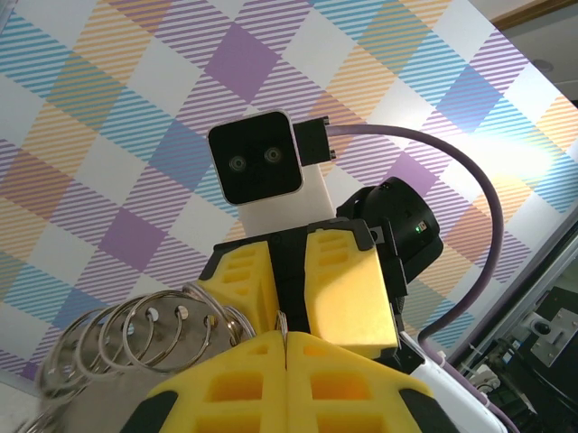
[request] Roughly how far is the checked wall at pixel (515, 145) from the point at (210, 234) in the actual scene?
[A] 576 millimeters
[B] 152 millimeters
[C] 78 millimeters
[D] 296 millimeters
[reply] [A] 576 millimeters
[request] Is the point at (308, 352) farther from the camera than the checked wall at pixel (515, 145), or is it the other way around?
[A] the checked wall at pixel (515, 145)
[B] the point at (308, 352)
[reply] [A] the checked wall at pixel (515, 145)
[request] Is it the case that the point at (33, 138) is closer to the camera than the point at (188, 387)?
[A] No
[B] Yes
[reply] [A] No
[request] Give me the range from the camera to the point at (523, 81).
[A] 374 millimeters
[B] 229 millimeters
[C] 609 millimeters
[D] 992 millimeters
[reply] [C] 609 millimeters
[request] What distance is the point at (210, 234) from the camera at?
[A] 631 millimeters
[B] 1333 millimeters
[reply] [A] 631 millimeters
